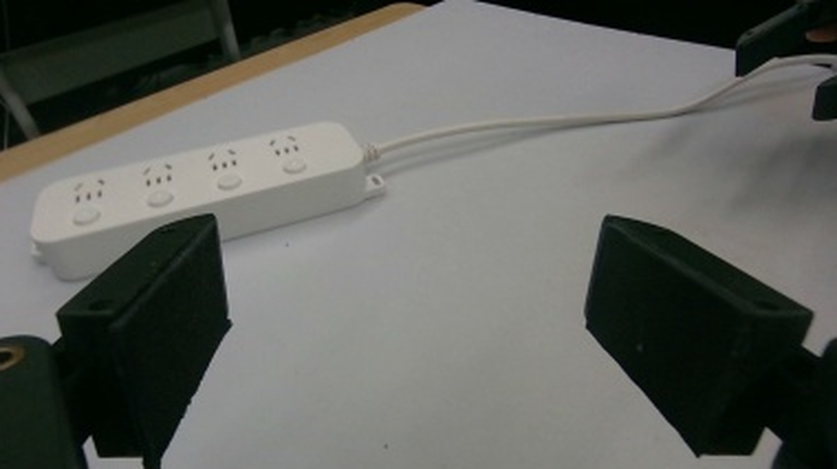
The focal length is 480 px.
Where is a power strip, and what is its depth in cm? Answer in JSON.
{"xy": [269, 181], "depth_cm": 29.9}
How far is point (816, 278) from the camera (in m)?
0.259
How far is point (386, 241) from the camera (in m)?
0.302
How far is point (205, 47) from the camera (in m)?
1.908
